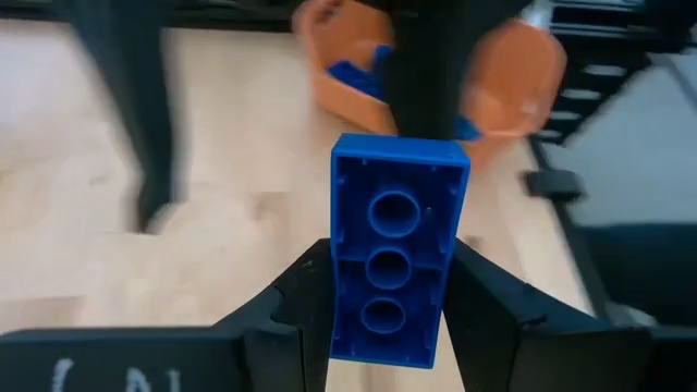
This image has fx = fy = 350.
### Before I pick it up, is the blue block at x=400, y=175 wider than 0.01 m? (Y/N)
Y

### hey which is further back, the orange tray at x=342, y=27 or the blue block at x=400, y=175
The orange tray

